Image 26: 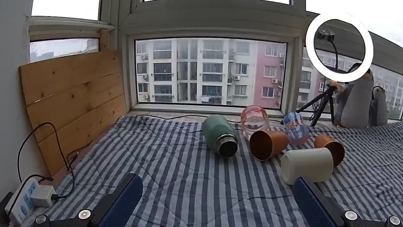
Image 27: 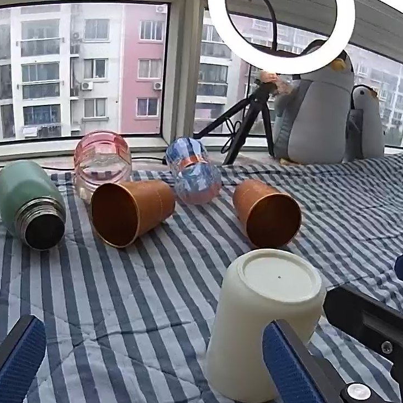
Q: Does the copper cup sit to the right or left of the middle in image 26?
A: right
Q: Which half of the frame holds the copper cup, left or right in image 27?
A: left
